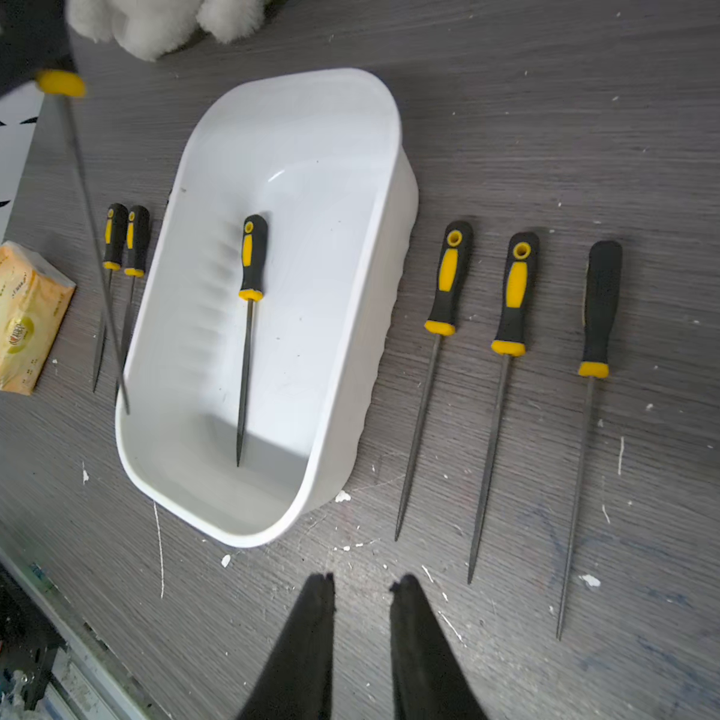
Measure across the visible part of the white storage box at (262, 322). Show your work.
Physical span ≈ 24.3 cm
Opposite edges: (209, 535), (327, 69)
Apparent span = √((327 - 209)² + (535 - 69)²) = 481 px
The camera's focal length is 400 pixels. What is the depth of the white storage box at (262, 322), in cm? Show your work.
Distance = focal length × physical span / apparent span = 400 × 24.3 / 481 = 20.2 cm
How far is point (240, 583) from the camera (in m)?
0.283
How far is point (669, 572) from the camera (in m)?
0.175
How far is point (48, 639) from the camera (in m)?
0.362
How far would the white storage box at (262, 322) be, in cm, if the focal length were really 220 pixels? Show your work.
Distance = focal length × physical span / apparent span = 220 × 24.3 / 481 = 11.1 cm
